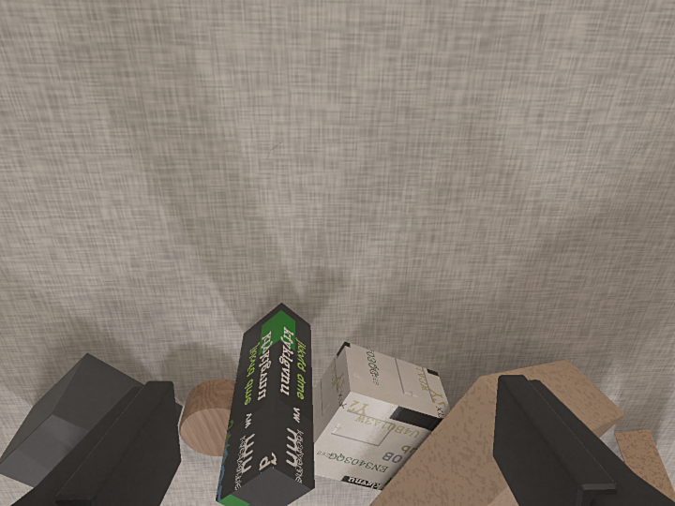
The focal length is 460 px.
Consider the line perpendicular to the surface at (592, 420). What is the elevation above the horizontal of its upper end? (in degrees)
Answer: 0°
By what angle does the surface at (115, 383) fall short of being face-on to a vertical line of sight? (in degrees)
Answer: 90°
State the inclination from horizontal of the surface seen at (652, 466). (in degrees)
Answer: 90°
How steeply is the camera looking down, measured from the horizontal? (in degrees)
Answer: 59°
